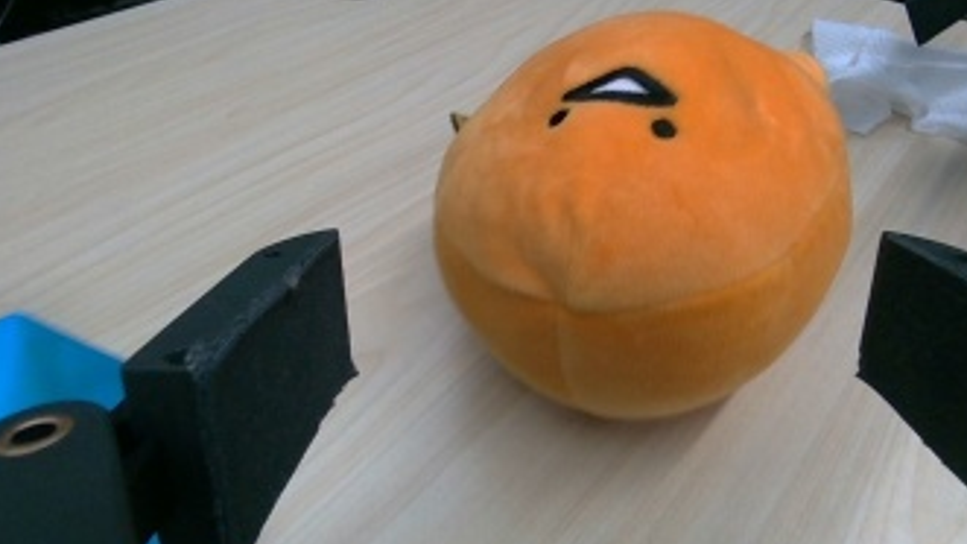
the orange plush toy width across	110 millimetres
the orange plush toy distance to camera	140 millimetres
